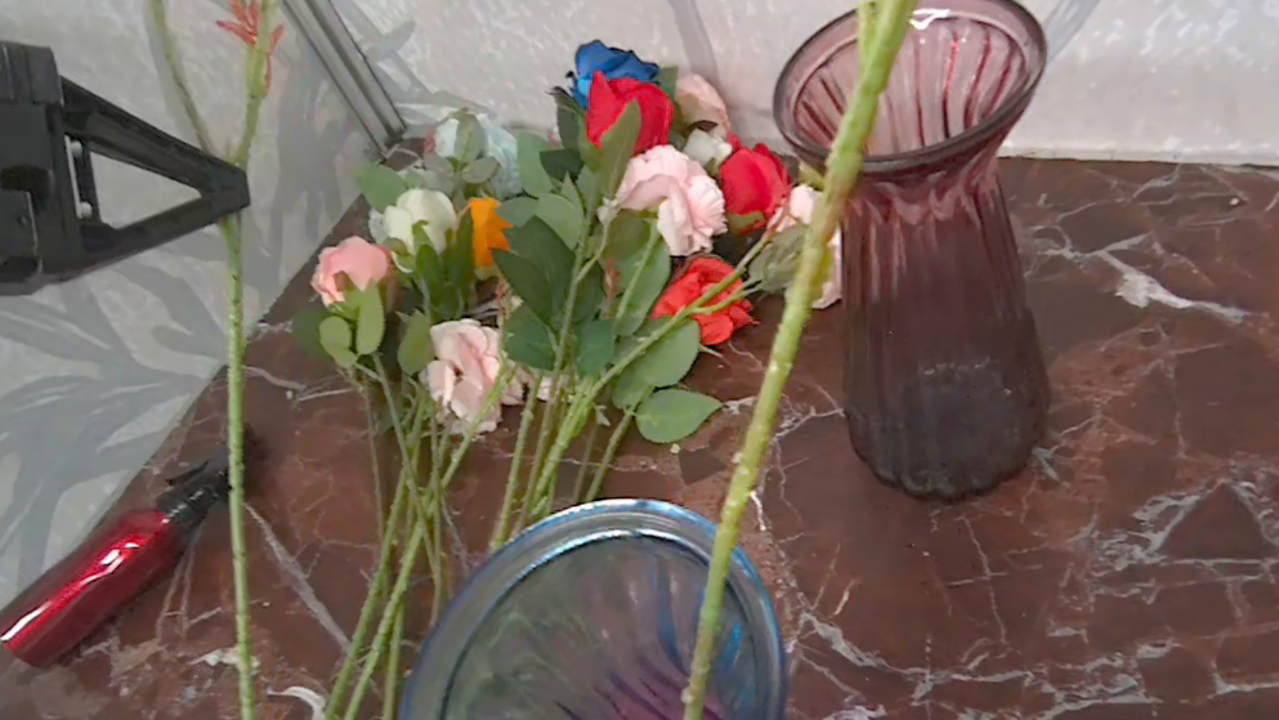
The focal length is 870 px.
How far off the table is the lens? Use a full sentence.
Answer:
The lens's height over the table is 41.0 centimetres.
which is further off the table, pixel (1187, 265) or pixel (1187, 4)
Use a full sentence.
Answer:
Of pixel (1187, 265) and pixel (1187, 4), pixel (1187, 4) is higher.
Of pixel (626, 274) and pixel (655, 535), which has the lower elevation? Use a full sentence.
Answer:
The one that's lower is pixel (626, 274).
